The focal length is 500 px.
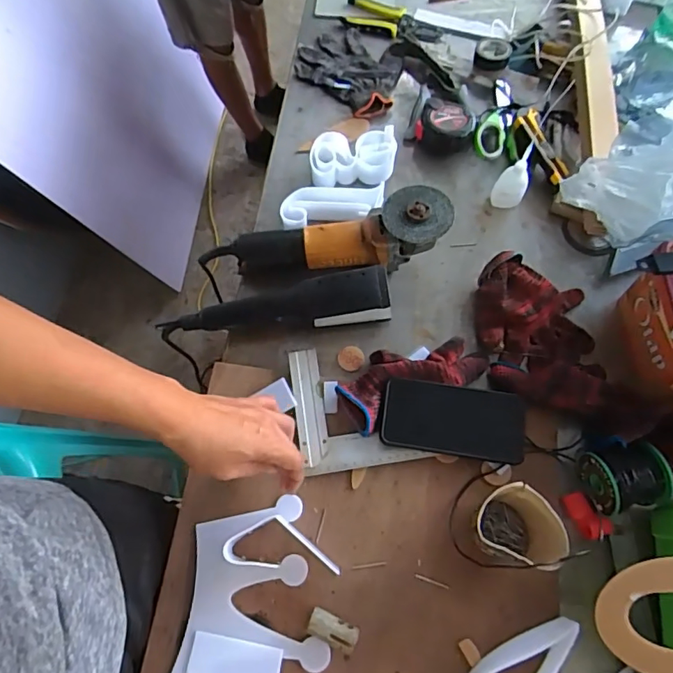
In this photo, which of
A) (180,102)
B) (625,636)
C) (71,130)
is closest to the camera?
(625,636)

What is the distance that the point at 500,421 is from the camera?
1.826 feet

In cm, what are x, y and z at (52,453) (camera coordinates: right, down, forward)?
(-41.8, 17.2, 73.9)

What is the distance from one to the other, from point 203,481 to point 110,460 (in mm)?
370

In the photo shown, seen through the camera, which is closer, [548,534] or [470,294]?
[548,534]

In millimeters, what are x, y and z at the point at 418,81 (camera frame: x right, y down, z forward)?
(137, -426, 837)

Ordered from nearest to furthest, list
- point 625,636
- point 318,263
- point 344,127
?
point 625,636 → point 318,263 → point 344,127

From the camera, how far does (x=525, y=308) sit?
65.9cm

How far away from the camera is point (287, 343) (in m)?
0.655

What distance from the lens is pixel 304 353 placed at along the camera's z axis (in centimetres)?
61.9

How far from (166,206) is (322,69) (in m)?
0.823

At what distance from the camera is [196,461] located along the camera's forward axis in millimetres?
455

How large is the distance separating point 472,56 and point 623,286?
449mm

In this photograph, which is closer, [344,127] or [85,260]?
[344,127]

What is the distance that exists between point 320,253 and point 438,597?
0.422 m

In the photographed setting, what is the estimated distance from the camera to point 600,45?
78.0 cm

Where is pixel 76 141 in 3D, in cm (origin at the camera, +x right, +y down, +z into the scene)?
(-65.4, -49.1, 126.0)

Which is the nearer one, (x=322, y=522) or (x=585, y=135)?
(x=322, y=522)

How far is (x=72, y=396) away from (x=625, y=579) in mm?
463

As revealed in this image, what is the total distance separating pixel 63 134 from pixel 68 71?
0.480ft

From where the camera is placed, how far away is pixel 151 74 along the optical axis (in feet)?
4.368

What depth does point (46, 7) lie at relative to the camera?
1.134 meters

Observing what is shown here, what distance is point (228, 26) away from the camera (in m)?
1.271
